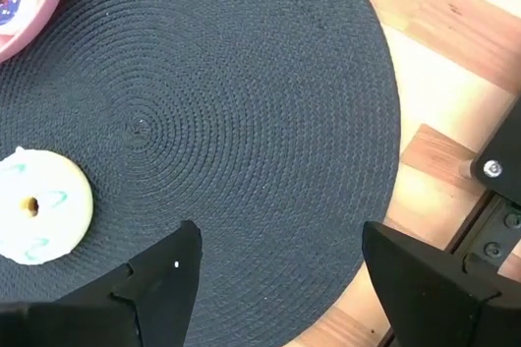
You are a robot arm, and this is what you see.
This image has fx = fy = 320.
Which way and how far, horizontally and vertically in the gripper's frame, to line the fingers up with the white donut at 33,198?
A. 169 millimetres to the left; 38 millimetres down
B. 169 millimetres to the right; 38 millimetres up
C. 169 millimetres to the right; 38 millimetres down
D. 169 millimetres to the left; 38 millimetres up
A. 169 millimetres to the left; 38 millimetres down
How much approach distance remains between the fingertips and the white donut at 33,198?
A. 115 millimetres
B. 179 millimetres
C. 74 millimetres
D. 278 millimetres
A. 115 millimetres
